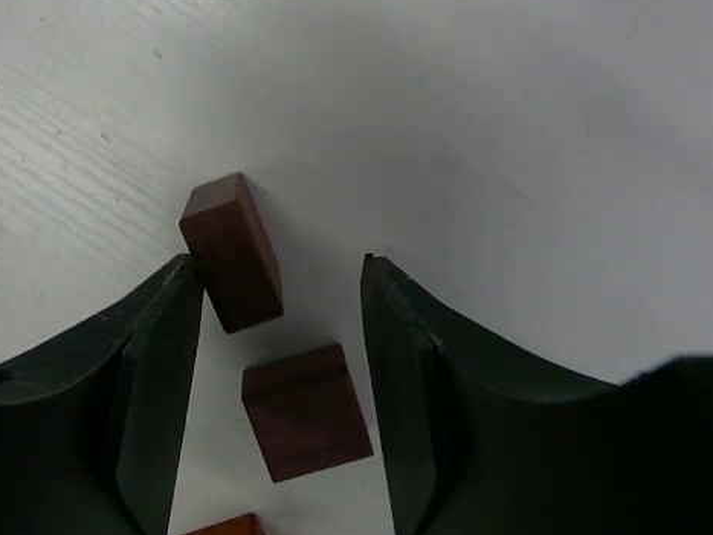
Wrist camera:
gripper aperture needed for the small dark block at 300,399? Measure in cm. about 2.9 centimetres
